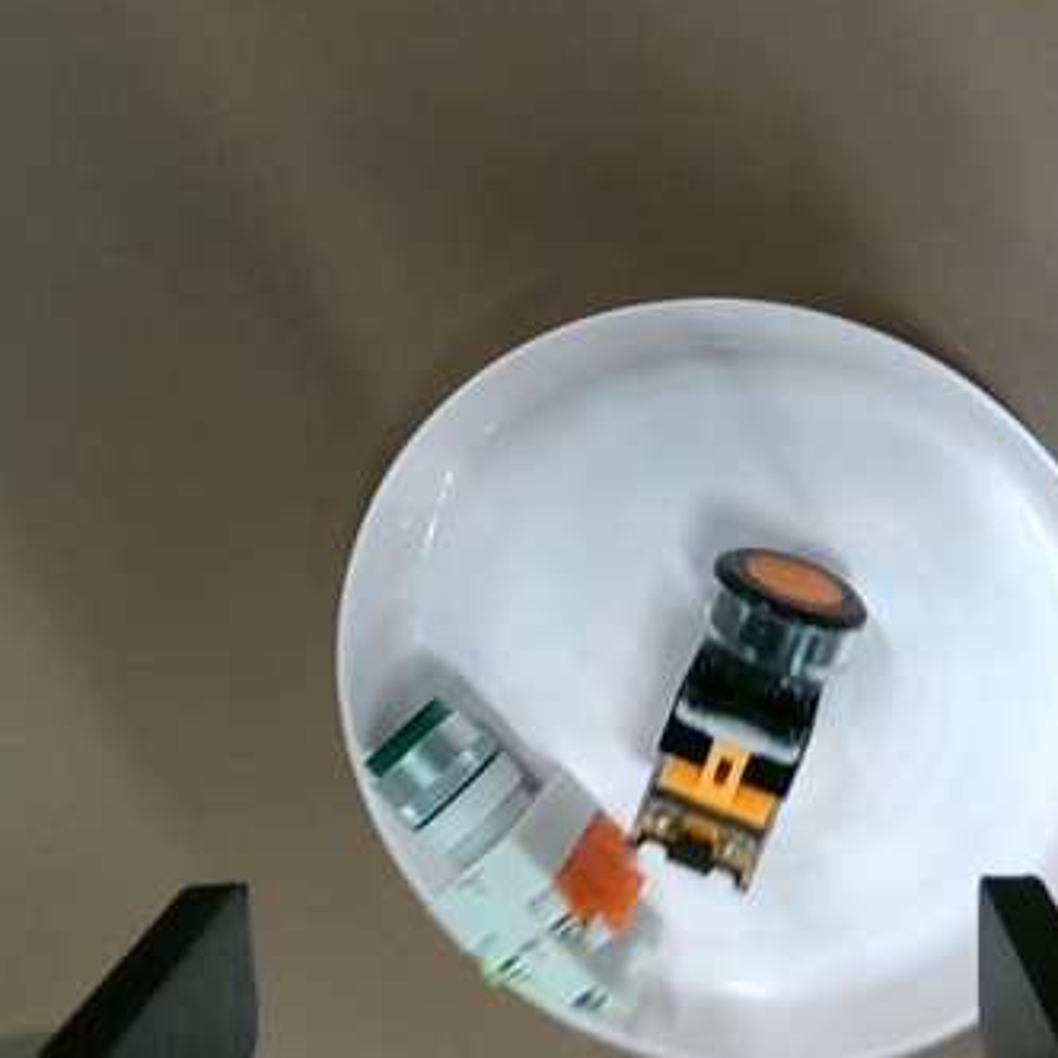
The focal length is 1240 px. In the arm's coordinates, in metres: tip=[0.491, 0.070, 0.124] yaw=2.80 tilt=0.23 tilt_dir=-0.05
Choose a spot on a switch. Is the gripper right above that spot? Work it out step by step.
Switch: at (753, 715)
Where the gripper would land: (739, 655)
Gap right in the picture ≈ 0.004 m
Gap up in the picture ≈ -0.010 m
Picture right, in the arm's axes = (cos(yaw), sin(yaw)) = (cos(2.80), sin(2.80)) = (-0.942, 0.335)
Picture up, in the arm's axes = (-sin(yaw), cos(yaw)) = (-0.335, -0.942)
Move = gap right * picture right + gap up * picture up = 0.004 * (-0.942, 0.335) + (-0.010) * (-0.335, -0.942) = (0.000, 0.011) m
New position = tip + move = (0.491, 0.070) + (0.000, 0.011) = (0.491, 0.081) m
Length of the move = sqrt(0.000^2 + 0.011^2) = 0.011 m
Lined up (within 0.02 m)? 0.011 < 0.02, so yes
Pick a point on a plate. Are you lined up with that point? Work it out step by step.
Plate: at (976, 607)
Where the gripper would land: (739, 655)
Gap right in the picture ≈ 0.048 m
Gap up in the picture ≈ 0.005 m
Picture right, in the arm's axes = (cos(yaw), sin(yaw)) = (cos(2.80), sin(2.80)) = (-0.942, 0.335)
Picture up, in the arm's axes = (-sin(yaw), cos(yaw)) = (-0.335, -0.942)
Move = gap right * picture right + gap up * picture up = 0.048 * (-0.942, 0.335) + 0.005 * (-0.335, -0.942) = (-0.047, 0.011) m
New position = tip + move = (0.491, 0.070) + (-0.047, 0.011) = (0.444, 0.081) m
Length of the move = sqrt((-0.047)^2 + 0.011^2) = 0.048 m
Lined up (within 0.02 m)? 0.048 >= 0.02, so no
